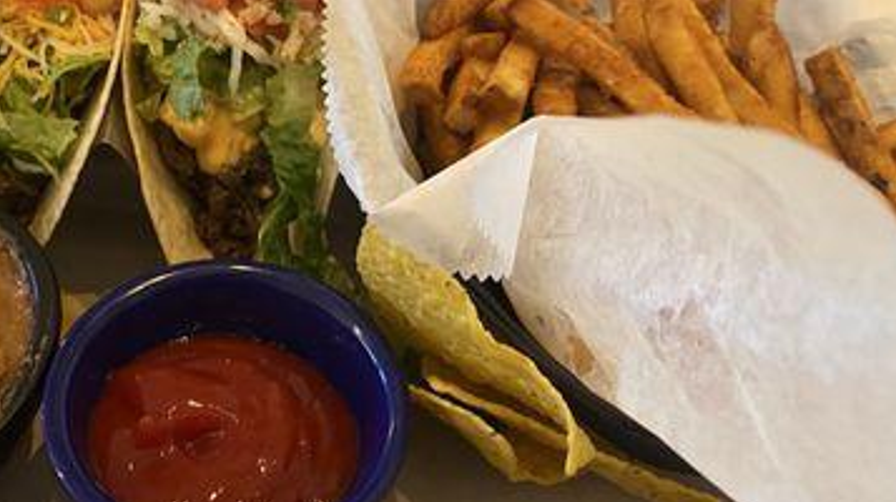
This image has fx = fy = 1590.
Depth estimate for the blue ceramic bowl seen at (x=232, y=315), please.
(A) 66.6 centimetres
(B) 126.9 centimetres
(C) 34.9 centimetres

C

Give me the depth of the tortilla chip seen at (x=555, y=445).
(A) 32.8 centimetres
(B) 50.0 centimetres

A

